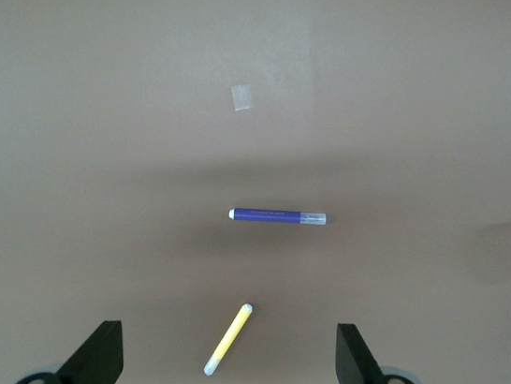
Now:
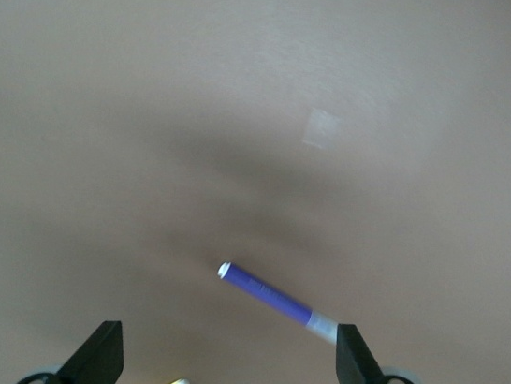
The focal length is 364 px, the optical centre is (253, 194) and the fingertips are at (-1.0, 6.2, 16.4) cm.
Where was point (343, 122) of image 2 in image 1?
[252, 85]
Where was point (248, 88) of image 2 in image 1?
[188, 96]
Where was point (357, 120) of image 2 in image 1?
[260, 80]
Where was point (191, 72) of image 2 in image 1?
[151, 104]
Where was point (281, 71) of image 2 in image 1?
[201, 76]
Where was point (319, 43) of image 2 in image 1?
[214, 48]
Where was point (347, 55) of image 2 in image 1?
[233, 46]
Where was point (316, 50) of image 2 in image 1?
[214, 53]
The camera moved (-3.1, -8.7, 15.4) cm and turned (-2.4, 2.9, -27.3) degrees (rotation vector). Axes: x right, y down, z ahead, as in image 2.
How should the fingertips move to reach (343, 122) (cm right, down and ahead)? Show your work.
In image 1: (252, 85)
Lens distortion: small
Corrected for the turn = (252, 85) rotated by (2.4, -2.9, 27.3) degrees = (288, 77)
Parallax in x = 288 - 343 = -55 px
Pixels from centre = 288 - 253 = 35 px
Depth = (focal length * move right - pixels from centre * move ahead) / parallax = (364 * (-3.1) - 35 * 15.4) / (-55) = (-1128.4 - 539) / (-55) = -1667.4 / (-55) = 30.3 cm
Right of the camera = (x - centre x) * depth / focal length = (343 - 253) * 30.3 / 364 = 7.5 cm
Down from the camera = (y - centre y) * depth / focal length = (122 - 194) * 30.3 / 364 = -6.0 cm
Offset = (right, down, depth) - fingertips = (7.5, -6.0, 30.3) - (-1.0, 6.2, 16.4) = (8.5, -12.2, 13.9) cm
Would the fingertips close on that exact spot? no
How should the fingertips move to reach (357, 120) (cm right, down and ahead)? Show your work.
In image 1: (260, 80)
Lens distortion: small
Corrected for the turn = (260, 80) rotated by (2.4, -2.9, 27.3) degrees = (298, 76)
Parallax in x = 298 - 357 = -59 px
Pixels from centre = 298 - 253 = 45 px
Depth = (focal length * move right - pixels from centre * move ahead) / parallax = (364 * (-3.1) - 45 * 15.4) / (-59) = (-1128.4 - 693) / (-59) = -1821.4 / (-59) = 30.9 cm
Right of the camera = (x - centre x) * depth / focal length = (357 - 253) * 30.9 / 364 = 8.8 cm
Down from the camera = (y - centre y) * depth / focal length = (120 - 194) * 30.9 / 364 = -6.3 cm
Offset = (right, down, depth) - fingertips = (8.8, -6.3, 30.9) - (-1.0, 6.2, 16.4) = (9.8, -12.5, 14.5) cm
Would the fingertips close on that exact spot? no
